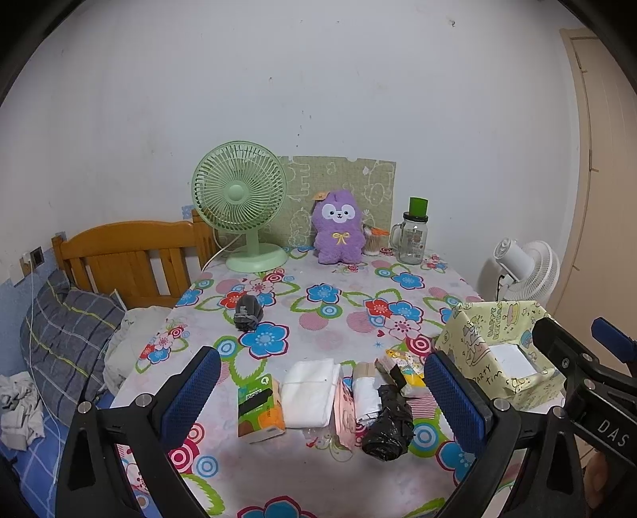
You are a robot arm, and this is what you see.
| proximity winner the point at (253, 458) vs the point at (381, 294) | The point at (253, 458). |
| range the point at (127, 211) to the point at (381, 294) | 887 mm. |
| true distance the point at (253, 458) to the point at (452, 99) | 1000 mm. |
